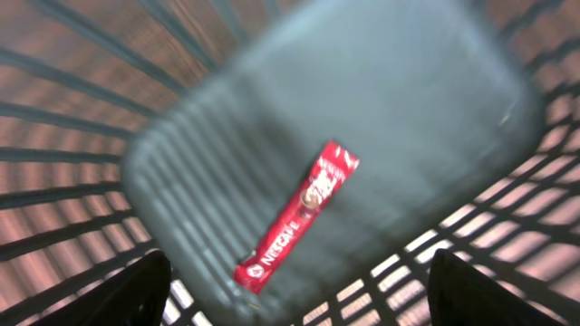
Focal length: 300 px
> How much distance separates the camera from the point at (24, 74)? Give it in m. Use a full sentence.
The point at (24, 74) has a depth from the camera of 0.165 m.
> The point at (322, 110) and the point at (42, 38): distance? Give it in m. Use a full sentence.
The distance of the point at (322, 110) from the point at (42, 38) is about 0.203 m.
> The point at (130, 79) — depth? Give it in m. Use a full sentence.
The point at (130, 79) appears at a camera distance of 0.219 m.
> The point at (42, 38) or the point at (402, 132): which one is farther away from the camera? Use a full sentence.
Between the point at (42, 38) and the point at (402, 132), the one lying at greater depth is the point at (402, 132).
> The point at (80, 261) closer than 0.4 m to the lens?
Yes.
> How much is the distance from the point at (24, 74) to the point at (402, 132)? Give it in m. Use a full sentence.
The vector from the point at (24, 74) to the point at (402, 132) has a length of 0.276 m.
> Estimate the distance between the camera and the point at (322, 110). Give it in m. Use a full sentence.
In this image, the depth of the point at (322, 110) is roughly 0.278 m.
